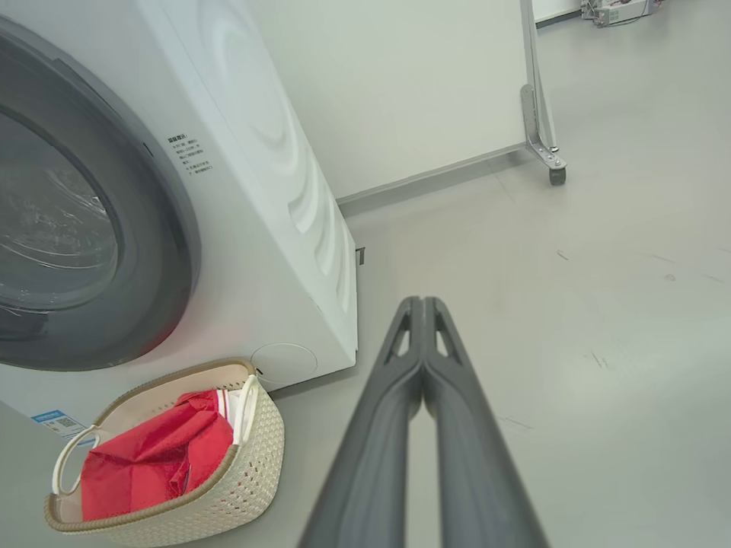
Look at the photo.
camera range gap the surface at (602, 377) over the surface at (547, 497):
9.2 cm.
the surface at (87, 101) depth (from camera):
39.7 cm.
closest between the surface at (234, 497) and the surface at (582, 144):
The surface at (234, 497).
the surface at (433, 136) z-depth:
105.4 cm.
the surface at (496, 389) depth:
55.5 cm.
